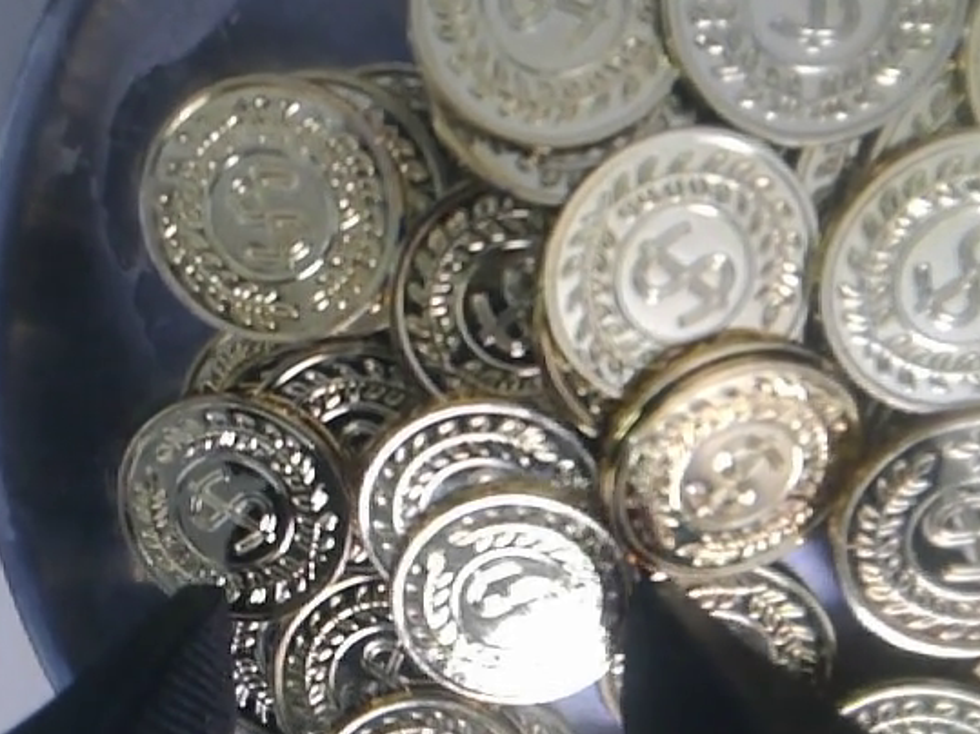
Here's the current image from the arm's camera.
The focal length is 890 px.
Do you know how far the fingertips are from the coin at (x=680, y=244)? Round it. 0.06 meters.
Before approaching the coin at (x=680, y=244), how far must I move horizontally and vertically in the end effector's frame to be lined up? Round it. Right by 0.03 meters; up by 0.05 meters.
